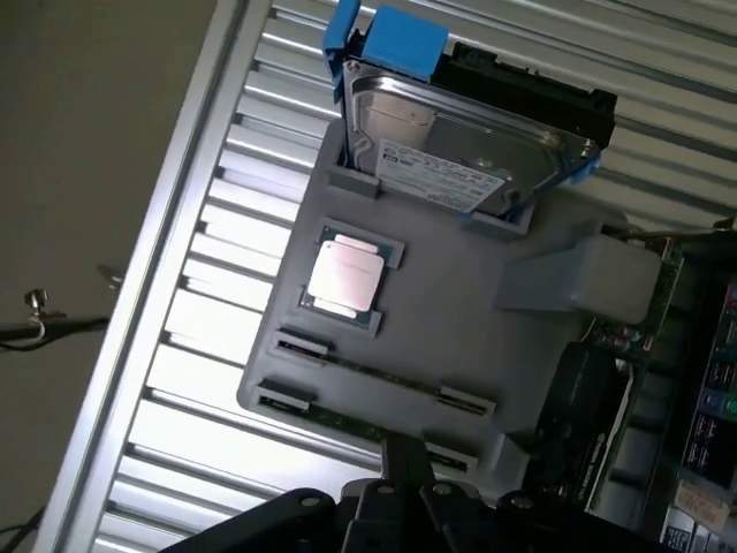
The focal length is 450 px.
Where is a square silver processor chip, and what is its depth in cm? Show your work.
Position in the image: (347, 273)
Endpoints: (315, 267), (376, 285)
Size in pixels = √((376 - 315)² + (285 - 267)²) = 64 px
Real size ≈ 4.1 cm
Distance = focal length × real size / size in pixels = 450 × 4.1 / 64 = 28.8 cm
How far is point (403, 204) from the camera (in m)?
0.31
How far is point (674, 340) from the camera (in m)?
0.31
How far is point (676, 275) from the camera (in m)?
0.23
